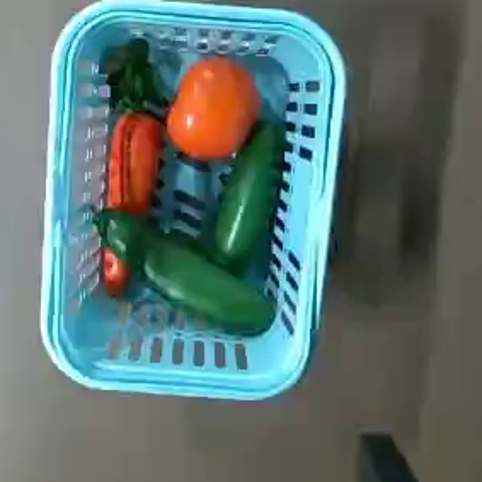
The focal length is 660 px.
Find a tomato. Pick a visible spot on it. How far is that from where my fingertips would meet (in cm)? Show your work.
Where the fingertips would meet: pixel (167, 440), depth ≈ 15.6 cm
Tomato: pixel (215, 106), depth ≈ 51.6 cm
Forward = object depth - fingertip depth = 51.6 - 15.6 = 36.0 cm
Right of the fingertips ≈ 1.8 cm
Down from the fingertips ≈ -13.5 cm
Straight-line distance = √(forward² + right² + down²) = √(36.0² + 1.8² + (-13.5)²) = 38.5 cm
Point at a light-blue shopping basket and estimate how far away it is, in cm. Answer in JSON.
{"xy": [196, 11], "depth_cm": 43.6}
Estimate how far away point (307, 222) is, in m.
0.48
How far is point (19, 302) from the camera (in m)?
0.63
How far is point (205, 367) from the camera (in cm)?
50.1
